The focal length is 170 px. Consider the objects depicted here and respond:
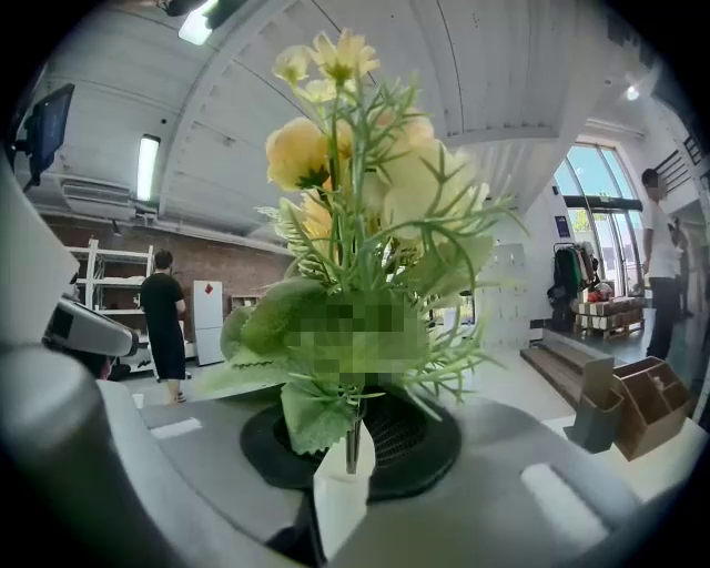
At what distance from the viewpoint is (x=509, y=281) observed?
84.69 inches

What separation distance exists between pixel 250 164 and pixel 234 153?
26.4cm

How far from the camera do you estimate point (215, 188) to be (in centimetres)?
189.1

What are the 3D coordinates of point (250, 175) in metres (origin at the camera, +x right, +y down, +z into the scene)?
(-1.458, -1.581, 1.862)

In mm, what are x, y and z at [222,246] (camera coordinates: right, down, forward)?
(-2911, -926, 3087)

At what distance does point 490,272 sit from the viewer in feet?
7.602

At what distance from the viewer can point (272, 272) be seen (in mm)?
4270

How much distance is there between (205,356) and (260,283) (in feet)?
7.119

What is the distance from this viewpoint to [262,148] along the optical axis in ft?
4.797

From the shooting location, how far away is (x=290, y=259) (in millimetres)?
4847

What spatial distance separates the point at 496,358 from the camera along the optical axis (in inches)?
75.77

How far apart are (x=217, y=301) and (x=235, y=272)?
3.549 ft

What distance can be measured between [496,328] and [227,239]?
5.298 metres

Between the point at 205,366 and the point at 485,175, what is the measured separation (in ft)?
18.120

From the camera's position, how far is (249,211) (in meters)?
2.731

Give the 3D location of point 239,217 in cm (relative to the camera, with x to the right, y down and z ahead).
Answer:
(-235.9, -144.8, 288.7)

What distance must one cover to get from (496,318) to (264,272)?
5088mm

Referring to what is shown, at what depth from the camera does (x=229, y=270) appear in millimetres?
3227
